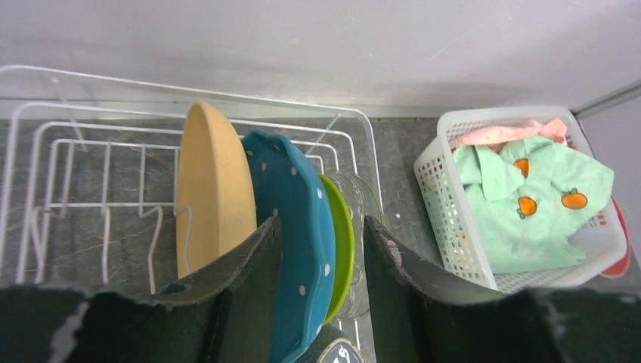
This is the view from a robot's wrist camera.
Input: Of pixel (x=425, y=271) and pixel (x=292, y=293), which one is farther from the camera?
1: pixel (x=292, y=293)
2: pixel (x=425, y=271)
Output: 1: pixel (x=292, y=293)
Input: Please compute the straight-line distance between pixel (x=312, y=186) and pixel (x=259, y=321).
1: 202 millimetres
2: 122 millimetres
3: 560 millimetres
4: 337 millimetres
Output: 2: 122 millimetres
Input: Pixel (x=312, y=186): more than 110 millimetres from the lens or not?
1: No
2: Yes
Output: 2: Yes
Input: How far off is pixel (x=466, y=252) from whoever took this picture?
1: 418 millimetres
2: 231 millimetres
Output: 1: 418 millimetres
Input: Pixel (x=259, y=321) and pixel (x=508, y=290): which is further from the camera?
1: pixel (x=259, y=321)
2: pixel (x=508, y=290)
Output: 2: pixel (x=508, y=290)
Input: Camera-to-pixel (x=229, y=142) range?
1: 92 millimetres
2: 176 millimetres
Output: 2: 176 millimetres
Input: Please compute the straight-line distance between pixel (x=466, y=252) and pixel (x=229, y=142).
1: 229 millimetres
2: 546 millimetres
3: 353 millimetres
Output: 3: 353 millimetres
